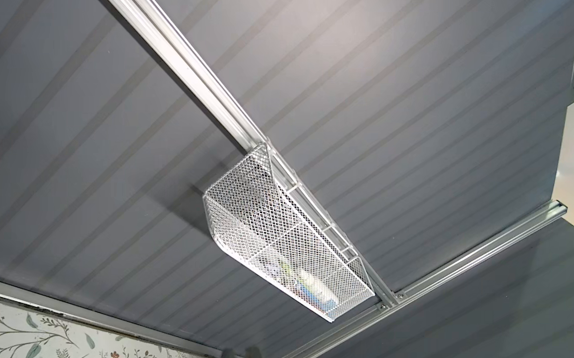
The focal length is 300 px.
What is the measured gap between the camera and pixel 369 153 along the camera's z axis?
55.9cm

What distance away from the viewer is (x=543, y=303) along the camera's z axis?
0.835m

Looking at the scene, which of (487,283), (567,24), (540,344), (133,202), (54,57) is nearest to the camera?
(54,57)

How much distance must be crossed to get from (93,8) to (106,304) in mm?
520

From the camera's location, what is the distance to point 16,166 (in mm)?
343

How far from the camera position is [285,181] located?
1.618 feet

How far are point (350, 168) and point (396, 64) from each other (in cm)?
17.4

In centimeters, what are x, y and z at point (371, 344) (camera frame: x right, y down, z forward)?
(25.3, 47.6, 95.2)

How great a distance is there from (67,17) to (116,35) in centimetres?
4.7

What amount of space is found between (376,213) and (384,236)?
3.89 inches

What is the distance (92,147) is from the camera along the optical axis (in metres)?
0.366

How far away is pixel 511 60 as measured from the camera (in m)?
0.542

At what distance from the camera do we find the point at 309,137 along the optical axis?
19.40 inches

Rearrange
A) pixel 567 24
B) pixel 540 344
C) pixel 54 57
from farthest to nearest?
pixel 540 344 → pixel 567 24 → pixel 54 57

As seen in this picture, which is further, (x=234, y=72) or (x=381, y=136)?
(x=381, y=136)

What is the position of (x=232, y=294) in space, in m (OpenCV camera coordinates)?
(-0.131, 0.256, 0.687)

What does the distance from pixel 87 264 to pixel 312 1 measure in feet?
1.709

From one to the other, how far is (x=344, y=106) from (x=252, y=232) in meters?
0.232

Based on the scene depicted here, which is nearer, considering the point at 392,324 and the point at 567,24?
the point at 567,24

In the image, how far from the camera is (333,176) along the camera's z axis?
0.564 metres

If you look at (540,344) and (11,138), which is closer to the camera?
(11,138)

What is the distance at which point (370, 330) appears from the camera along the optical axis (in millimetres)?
974

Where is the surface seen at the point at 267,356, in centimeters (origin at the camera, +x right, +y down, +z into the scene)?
(-6.8, 55.0, 97.0)
